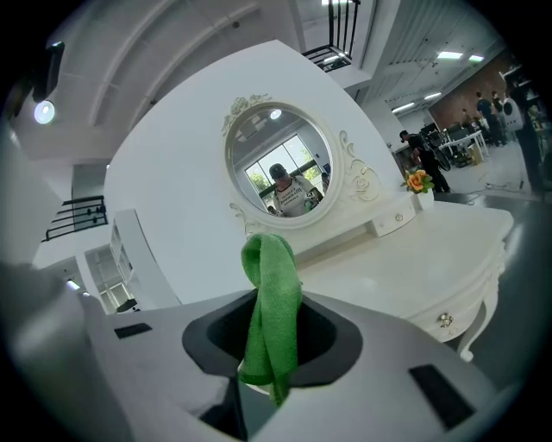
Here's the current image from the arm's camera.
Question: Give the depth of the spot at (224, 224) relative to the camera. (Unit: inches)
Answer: Looking through the camera, the spot at (224, 224) is about 28.3in away.

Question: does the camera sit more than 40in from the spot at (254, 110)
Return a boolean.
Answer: false

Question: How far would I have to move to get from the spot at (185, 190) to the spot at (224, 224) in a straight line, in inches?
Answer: The segment joining the spot at (185, 190) and the spot at (224, 224) has a length of 15.6in.

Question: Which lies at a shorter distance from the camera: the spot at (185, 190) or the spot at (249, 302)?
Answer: Between the spot at (249, 302) and the spot at (185, 190), the nearer to the camera turns out to be the spot at (249, 302).

